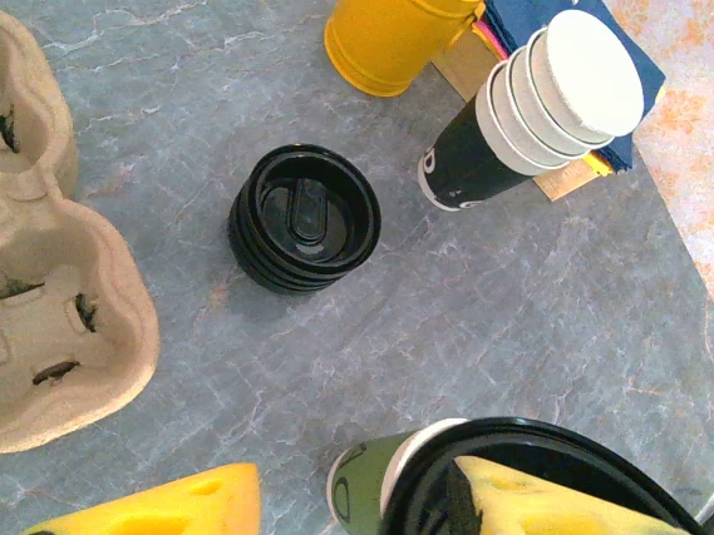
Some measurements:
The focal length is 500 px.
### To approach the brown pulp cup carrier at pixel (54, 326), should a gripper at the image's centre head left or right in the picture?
left

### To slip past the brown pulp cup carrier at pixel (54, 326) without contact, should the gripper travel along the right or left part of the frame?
right

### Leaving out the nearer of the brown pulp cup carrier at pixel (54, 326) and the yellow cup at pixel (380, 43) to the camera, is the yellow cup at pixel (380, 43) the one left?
yes

